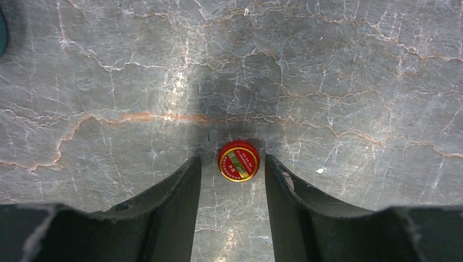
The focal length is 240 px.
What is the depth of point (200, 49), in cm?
13.0
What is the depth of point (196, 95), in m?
0.14
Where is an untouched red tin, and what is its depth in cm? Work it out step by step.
Pixel: (238, 160)
Edges: (218, 161), (259, 161)
Size in the image = 259 - 218 = 41 px
Actual size ≈ 2.5 cm
Distance from the camera = focal length * actual size / size in the image = 240 * 2.5 / 41 = 14.6 cm
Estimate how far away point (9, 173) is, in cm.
15.3
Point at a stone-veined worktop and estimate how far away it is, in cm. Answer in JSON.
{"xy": [338, 60], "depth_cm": 13.2}
